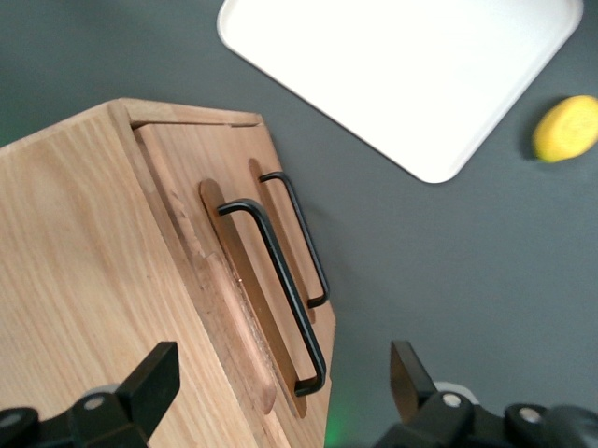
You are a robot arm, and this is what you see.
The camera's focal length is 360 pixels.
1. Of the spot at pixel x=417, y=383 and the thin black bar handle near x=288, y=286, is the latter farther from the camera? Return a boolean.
true
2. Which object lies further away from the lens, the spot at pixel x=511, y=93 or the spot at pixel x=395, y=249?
spot at pixel x=395, y=249
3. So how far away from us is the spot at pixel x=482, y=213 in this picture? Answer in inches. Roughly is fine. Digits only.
20
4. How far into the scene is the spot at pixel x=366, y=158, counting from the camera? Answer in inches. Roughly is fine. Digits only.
20
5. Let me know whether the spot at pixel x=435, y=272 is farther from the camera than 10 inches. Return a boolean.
true
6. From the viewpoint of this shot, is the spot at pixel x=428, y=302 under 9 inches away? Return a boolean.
false
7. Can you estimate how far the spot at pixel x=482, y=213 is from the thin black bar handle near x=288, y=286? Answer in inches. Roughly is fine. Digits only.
14
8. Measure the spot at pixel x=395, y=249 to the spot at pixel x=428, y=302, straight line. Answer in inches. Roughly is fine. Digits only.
4
